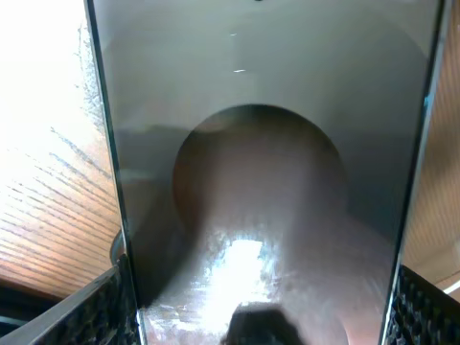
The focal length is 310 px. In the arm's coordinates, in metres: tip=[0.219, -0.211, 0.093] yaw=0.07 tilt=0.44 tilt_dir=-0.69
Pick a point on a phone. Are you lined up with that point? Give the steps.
Phone: at (253, 118)
Spot straight below the gripper: (266, 283)
Gap right in the picture ≈ 0.001 m
Gap up in the picture ≈ 0.049 m
Picture right, in the arm's axes = (cos(yaw), sin(yaw)) = (cos(0.07), sin(0.07)) = (0.998, 0.070)
Picture up, in the arm's axes = (-sin(yaw), cos(yaw)) = (-0.070, 0.998)
Move = gap right · picture right + gap up · picture up = 0.001 · (0.998, 0.070) + 0.049 · (-0.070, 0.998) = (-0.002, 0.049) m
New position = tip + move = (0.219, -0.211) + (-0.002, 0.049) = (0.217, -0.162) m
Distance to move = √((-0.002)² + 0.049²) = 0.049 m
Lined up (within 0.02 m)? 0.049 ≥ 0.02, so no
